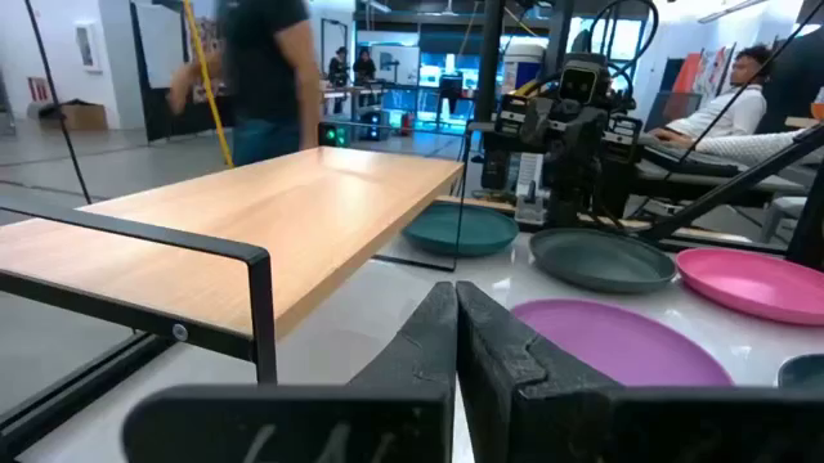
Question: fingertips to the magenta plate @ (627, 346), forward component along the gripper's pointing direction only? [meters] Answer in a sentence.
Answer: Counting only the direction the gripper points, the magenta plate @ (627, 346) is ahead of the jaw tips by 0.242 meters.

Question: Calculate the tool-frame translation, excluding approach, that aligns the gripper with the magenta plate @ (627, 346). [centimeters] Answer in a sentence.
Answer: The sideways and vertical offset from the gripper's axis to the magenta plate @ (627, 346) is 19.3 centimeters right and 18.1 centimeters down.

